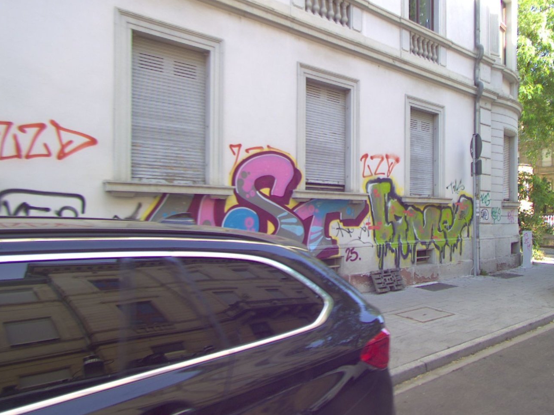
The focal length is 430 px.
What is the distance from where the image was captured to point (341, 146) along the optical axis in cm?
764

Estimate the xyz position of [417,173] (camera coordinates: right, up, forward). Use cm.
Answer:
(303, 72, 893)

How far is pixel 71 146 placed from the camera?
5.05 meters

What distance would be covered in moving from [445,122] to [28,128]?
7.86 meters

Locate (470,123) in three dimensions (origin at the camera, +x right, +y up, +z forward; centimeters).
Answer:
(465, 196, 991)

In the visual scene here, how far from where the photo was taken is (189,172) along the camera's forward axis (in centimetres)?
600

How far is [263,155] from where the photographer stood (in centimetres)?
653

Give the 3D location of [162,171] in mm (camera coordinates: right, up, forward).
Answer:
(-1491, 463, 5780)

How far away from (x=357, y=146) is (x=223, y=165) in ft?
8.95

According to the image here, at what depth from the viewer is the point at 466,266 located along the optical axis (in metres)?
9.61

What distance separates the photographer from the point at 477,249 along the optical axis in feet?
30.7

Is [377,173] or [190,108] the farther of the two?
[377,173]

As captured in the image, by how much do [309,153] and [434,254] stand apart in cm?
388

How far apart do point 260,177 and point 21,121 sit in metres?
3.04

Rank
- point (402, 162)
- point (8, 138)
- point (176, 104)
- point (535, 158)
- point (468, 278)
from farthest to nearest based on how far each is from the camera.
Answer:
point (535, 158), point (468, 278), point (402, 162), point (176, 104), point (8, 138)

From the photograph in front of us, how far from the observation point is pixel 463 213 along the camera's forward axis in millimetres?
9710

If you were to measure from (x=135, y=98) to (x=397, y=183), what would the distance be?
5082 millimetres

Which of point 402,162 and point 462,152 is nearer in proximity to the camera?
point 402,162

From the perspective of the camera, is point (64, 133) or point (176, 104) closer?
point (64, 133)

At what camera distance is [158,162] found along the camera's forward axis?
18.8ft

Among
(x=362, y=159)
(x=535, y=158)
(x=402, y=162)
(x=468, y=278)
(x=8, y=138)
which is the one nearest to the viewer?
(x=8, y=138)

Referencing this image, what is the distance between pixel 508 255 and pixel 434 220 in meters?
3.18

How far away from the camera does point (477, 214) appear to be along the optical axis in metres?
9.74
